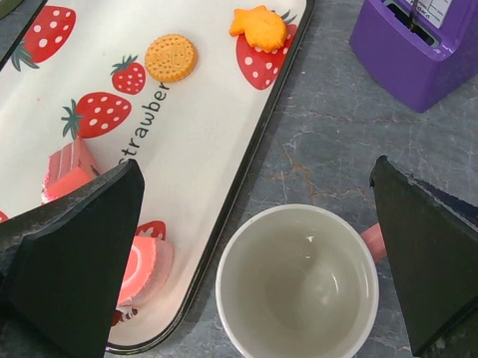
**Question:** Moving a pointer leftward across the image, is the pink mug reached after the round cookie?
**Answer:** no

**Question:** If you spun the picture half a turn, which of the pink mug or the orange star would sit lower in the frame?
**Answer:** the orange star

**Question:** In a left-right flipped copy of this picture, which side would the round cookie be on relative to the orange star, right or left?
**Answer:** right

